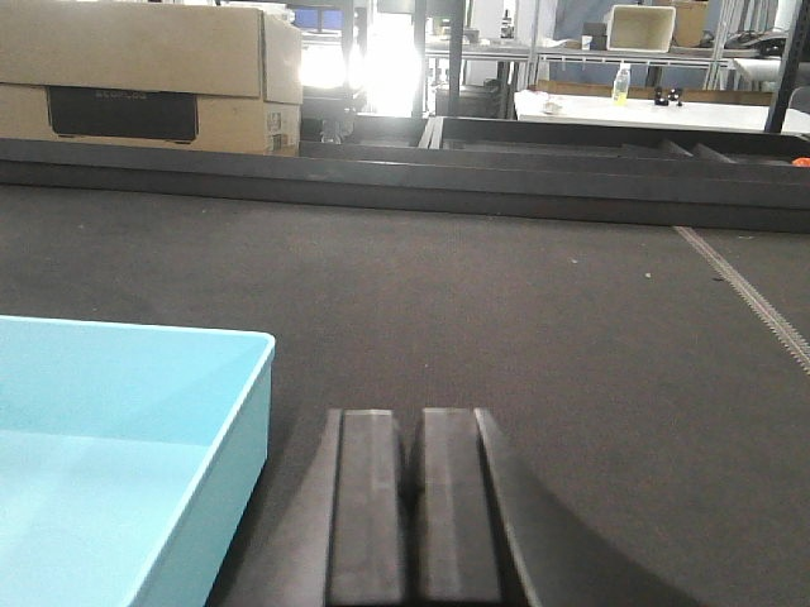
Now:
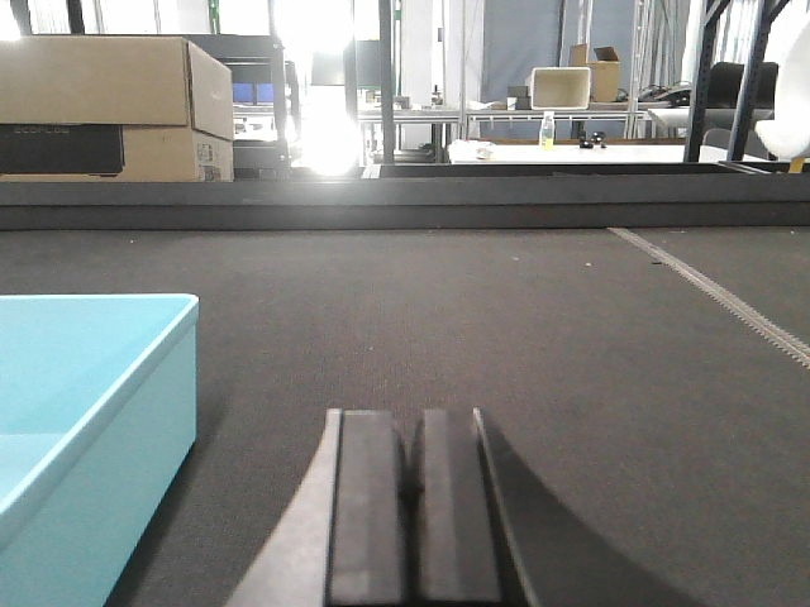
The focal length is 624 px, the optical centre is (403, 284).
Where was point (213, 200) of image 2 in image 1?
[280, 173]
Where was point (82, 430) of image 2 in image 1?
[184, 510]
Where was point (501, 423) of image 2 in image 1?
[546, 468]
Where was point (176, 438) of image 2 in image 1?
[252, 468]
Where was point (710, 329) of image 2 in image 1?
[763, 370]
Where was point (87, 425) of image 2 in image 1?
[188, 503]
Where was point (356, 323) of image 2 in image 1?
[413, 332]
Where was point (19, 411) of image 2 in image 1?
[114, 420]
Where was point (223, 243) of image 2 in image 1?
[289, 220]
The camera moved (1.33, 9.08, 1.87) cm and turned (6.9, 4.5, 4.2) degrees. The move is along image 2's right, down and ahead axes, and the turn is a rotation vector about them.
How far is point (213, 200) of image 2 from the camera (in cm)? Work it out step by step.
In image 1: (280, 173)
Lens distortion: small
With the camera's turn undone = (280, 173) rotated by (-6.9, -4.5, -4.2) degrees = (225, 259)
Shift in y = 259 - 200 = 59 px
Pixels from centre = 259 - 284 = -25 px
Depth = (focal length · move down - pixels from centre · move ahead) / shift = (624 · 9.08 - (-25) · 1.87) / 59 = (5665.92 - (-46.75)) / 59 = 5712.67 / 59 = 96.8 cm
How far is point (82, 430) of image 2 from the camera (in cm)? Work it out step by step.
In image 1: (184, 510)
Lens distortion: small
With the camera's turn undone = (184, 510) rotated by (-6.9, -4.5, -4.2) degrees = (135, 627)
Shift in y = 627 - 430 = 197 px
Pixels from centre = 627 - 284 = 343 px
Depth = (focal length · move down - pixels from centre · move ahead) / shift = (624 · 9.08 - 343 · 1.87) / 197 = (5665.92 - 641.41) / 197 = 5024.51 / 197 = 25.5 cm
